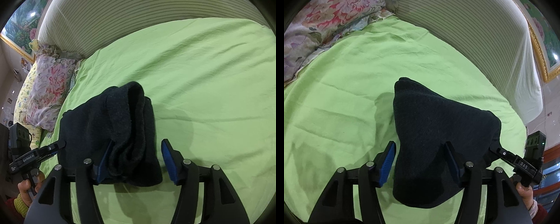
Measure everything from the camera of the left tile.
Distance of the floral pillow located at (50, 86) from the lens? about 36.4 cm
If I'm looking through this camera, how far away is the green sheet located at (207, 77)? about 14.3 cm
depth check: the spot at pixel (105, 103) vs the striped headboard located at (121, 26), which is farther the striped headboard located at (121, 26)
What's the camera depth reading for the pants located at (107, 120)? about 12.2 cm
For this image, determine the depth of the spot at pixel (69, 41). about 31.0 cm
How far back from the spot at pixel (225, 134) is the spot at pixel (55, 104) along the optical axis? about 28.3 cm
